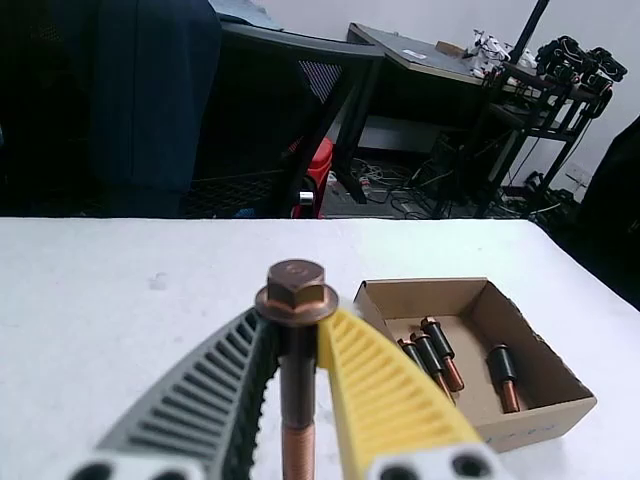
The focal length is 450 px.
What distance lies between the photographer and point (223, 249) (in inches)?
18.00

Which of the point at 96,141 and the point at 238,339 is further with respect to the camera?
the point at 96,141

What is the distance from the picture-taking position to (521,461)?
0.340 metres

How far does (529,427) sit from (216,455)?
0.317 meters

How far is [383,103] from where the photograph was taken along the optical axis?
2149 millimetres

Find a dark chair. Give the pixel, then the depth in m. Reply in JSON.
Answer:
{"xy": [151, 100], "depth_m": 0.425}

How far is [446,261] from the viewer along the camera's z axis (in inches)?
21.69

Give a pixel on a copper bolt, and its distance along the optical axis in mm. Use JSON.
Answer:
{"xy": [297, 401], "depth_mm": 126}

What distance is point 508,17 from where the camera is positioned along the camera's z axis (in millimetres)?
2188

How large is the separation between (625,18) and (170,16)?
2494mm

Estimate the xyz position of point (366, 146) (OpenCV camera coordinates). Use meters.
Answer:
(0.236, -0.501, 2.389)

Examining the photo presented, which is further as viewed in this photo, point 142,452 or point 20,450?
point 20,450

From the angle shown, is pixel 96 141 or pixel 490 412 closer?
pixel 490 412

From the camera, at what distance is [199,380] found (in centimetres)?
9.4

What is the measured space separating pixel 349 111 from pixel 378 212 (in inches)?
19.12

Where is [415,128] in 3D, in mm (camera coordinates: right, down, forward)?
(500, -602, 2415)

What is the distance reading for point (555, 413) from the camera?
330 millimetres

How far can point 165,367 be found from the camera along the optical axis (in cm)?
32.8

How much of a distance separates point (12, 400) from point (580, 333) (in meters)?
0.525
